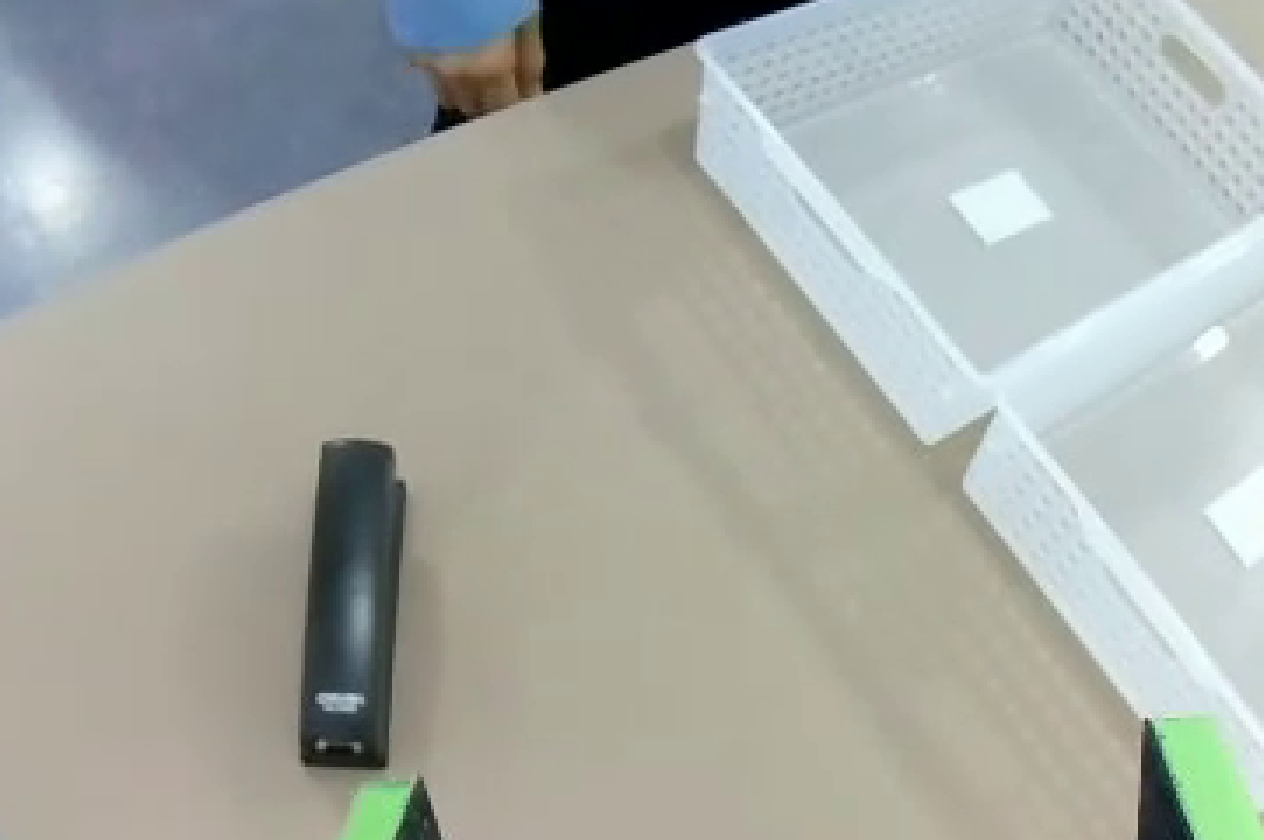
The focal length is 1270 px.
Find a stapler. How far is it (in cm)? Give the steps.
Pixel: (351, 603)
Edge pixels: (340, 768), (363, 440)
Span in pixels = sqrt((363 - 340)**2 + (768 - 440)**2) = 329 px
Physical span ~ 12.1 cm
Distance from the camera = focal length * physical span / span in pixels = 1270 * 12.1 / 329 = 46.7 cm
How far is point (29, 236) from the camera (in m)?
1.60
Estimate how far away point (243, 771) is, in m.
0.44
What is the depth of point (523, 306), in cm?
56.9
